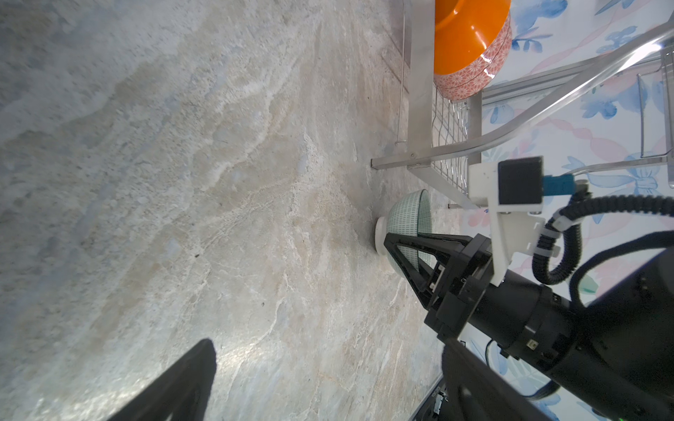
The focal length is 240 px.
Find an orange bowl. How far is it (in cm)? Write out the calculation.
Pixel: (469, 21)
Opposite edges: (435, 37), (496, 37)
Apparent span = 496 - 435 = 61 px
Real span ~ 7.3 cm
Distance from the camera = focal length * real span / apparent span = 240 * 7.3 / 61 = 28.7 cm
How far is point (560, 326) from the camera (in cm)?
16.9
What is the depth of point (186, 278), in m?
0.147
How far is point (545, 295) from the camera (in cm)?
18.4
